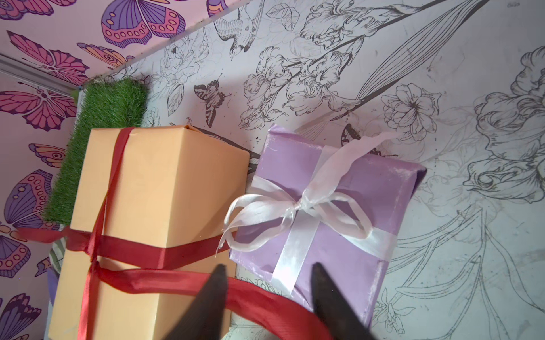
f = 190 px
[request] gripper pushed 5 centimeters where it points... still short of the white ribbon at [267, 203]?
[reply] yes
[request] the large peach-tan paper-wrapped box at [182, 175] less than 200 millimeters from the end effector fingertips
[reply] yes
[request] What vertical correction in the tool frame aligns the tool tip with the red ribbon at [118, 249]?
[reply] 6.9 centimeters down
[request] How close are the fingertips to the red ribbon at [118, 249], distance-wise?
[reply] roughly 18.2 centimeters
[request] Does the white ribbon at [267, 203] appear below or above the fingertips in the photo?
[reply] above
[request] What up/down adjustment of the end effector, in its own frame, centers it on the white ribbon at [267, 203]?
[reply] 2.1 centimeters down
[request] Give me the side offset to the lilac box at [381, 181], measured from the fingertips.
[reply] 8.6 centimeters to the right
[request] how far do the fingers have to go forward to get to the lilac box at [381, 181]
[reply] roughly 6.5 centimeters
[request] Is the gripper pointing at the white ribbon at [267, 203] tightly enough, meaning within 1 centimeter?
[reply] no
